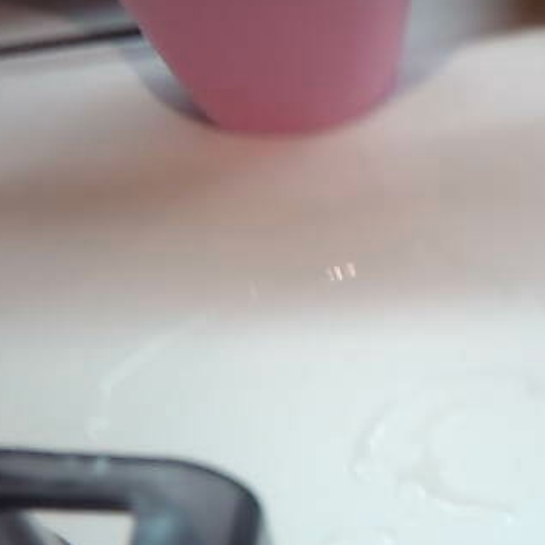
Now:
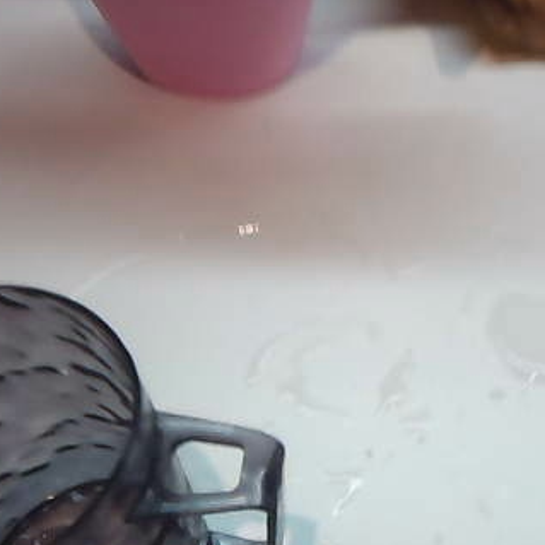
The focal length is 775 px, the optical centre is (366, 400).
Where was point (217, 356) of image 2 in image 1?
[309, 437]
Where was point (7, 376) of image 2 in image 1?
moved
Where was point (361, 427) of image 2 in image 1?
[537, 529]
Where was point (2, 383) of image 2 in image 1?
moved
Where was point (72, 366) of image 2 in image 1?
moved
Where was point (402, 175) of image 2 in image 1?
out of view
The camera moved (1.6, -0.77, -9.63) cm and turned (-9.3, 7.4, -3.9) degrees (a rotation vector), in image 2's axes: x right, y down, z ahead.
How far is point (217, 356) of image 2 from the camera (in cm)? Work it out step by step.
Same point in image 1: (309, 437)
Lens distortion: small
With the camera's turn undone = (309, 437) rotated by (9.3, -7.4, 3.9) degrees = (208, 303)
Disparity in y = 303 - 356 = -53 px
Pixels from centre = 303 - 400 = -97 px
Depth = (focal length * move down - pixels from centre * move ahead) / disparity = (775 * (-0.77) - (-97) * (-9.63)) / (-53) = (-596.75 - 934.11) / (-53) = -1530.86 / (-53) = 28.9 cm
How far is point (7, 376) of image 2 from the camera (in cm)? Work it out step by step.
Same point in image 1: it moved, so can't triangulate
Depth ≈ 20.3 cm
